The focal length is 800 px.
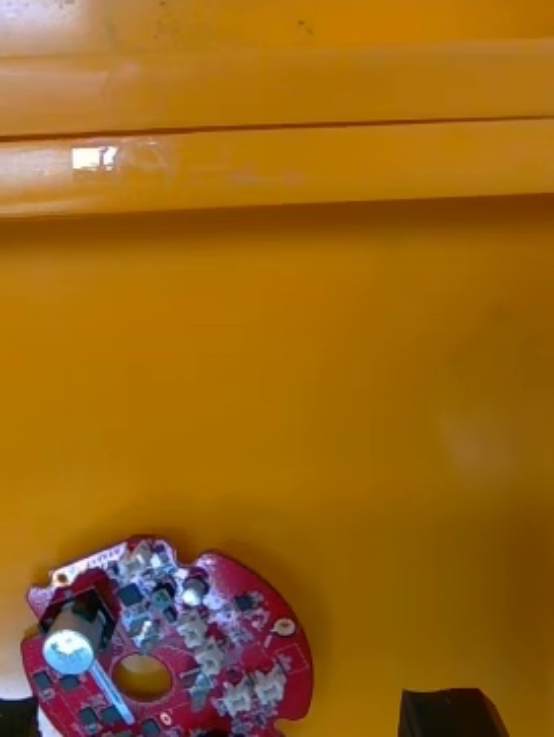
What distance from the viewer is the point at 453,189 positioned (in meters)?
0.166

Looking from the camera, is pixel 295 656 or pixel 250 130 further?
pixel 295 656

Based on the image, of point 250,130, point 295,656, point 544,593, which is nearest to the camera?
point 250,130

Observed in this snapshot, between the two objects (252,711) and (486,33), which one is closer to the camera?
(486,33)

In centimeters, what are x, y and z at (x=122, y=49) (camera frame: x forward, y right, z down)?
(21.2, -4.2, -8.7)

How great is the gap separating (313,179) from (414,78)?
0.028 m

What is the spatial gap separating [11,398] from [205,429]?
5.9 centimetres

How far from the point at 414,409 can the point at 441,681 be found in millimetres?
97

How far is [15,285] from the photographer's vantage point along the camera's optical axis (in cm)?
22.4

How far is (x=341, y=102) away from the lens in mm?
159

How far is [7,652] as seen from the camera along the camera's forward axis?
0.254m

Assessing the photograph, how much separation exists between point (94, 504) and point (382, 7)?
0.166 metres

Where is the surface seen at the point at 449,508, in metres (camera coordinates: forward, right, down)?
(0.256, 0.054, 0.044)

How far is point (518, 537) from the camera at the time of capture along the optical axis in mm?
261

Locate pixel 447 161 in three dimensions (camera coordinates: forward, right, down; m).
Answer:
(0.164, 0.035, -0.042)

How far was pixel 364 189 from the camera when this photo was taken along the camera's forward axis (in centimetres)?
16.4

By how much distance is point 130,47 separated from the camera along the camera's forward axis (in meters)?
0.212

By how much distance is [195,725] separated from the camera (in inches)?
10.01

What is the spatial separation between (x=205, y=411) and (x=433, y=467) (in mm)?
73

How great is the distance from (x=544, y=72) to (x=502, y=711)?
0.211 m

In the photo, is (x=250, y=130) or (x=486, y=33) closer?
(x=250, y=130)

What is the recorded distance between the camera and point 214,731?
0.254 meters

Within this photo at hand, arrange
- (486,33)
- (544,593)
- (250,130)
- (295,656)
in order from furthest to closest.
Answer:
(544,593) > (295,656) > (486,33) > (250,130)
